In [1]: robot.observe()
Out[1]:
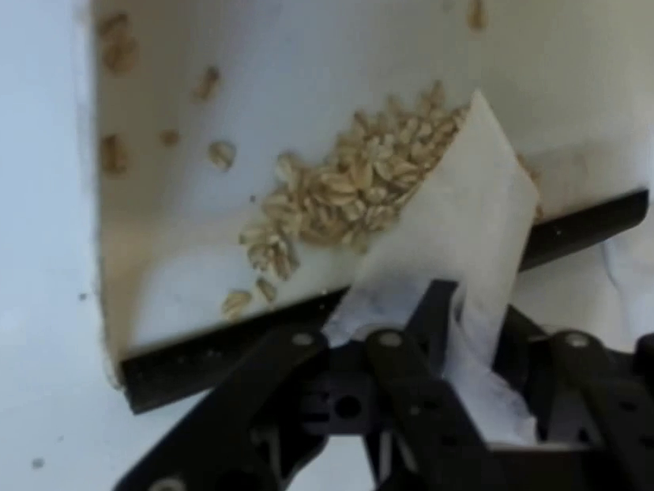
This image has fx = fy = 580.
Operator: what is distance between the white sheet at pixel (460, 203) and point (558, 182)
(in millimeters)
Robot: About 54 mm.
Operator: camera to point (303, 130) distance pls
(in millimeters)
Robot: About 157 mm.
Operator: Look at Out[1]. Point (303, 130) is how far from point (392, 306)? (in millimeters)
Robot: About 54 mm.
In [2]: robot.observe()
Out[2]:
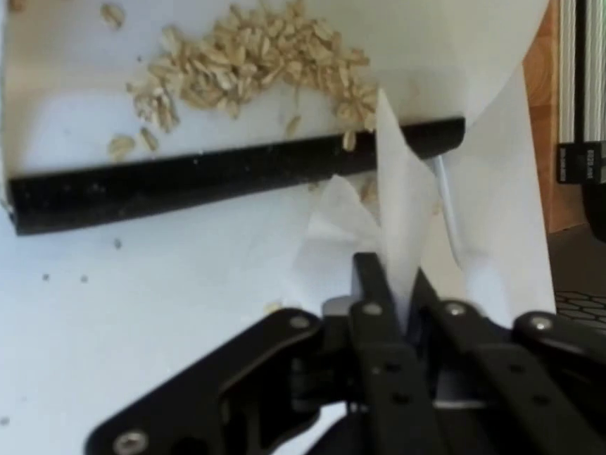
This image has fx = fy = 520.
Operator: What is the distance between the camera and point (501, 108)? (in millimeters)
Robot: About 277 mm.
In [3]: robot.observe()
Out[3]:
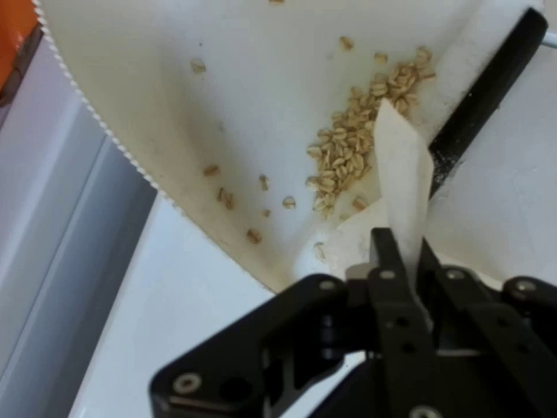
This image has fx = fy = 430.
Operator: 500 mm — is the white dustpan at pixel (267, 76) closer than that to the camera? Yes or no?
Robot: Yes.
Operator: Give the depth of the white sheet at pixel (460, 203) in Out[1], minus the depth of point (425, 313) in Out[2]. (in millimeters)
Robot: 33 mm.
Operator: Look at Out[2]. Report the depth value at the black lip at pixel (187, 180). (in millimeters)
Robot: About 156 mm.
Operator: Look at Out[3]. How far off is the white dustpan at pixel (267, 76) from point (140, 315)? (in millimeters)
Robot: About 149 mm.
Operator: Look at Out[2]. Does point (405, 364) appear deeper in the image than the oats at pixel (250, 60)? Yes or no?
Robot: No.
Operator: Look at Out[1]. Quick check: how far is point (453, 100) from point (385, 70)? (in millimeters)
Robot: About 25 mm.
